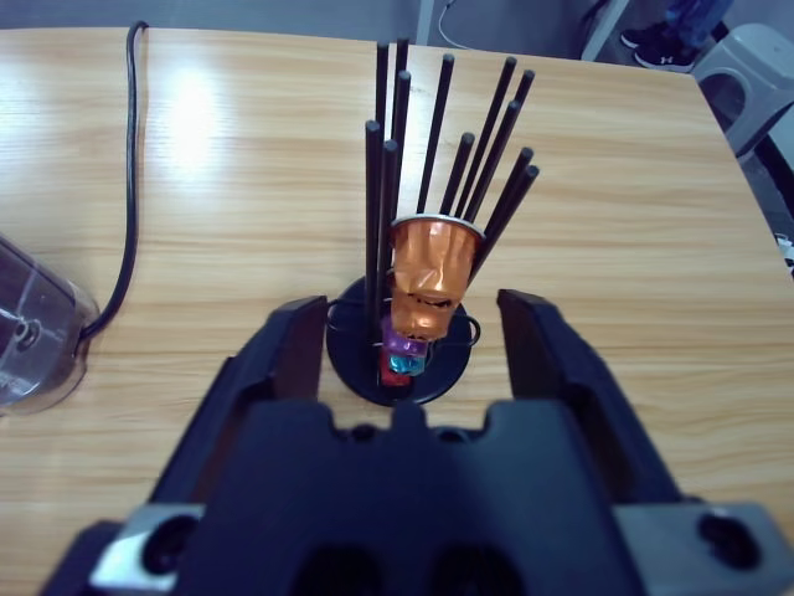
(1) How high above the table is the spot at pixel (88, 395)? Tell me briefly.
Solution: Its height is 0.0 inches.
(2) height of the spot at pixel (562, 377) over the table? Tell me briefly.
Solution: Its height is 7.8 inches.
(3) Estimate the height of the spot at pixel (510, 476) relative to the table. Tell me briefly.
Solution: Its height is 8.6 inches.
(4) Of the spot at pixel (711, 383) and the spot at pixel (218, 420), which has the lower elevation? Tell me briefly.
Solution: The spot at pixel (711, 383) is lower.
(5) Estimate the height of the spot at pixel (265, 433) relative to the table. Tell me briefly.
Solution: Its height is 8.3 inches.
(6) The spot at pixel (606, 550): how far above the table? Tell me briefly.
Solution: Its height is 8.9 inches.
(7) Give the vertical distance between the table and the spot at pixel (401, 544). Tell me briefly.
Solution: It's 8.7 inches up.
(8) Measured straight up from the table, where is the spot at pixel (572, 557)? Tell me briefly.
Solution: It's 8.9 inches up.
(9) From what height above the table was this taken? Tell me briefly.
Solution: It's 10.6 inches up.
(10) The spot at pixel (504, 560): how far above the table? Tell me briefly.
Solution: Its height is 8.8 inches.
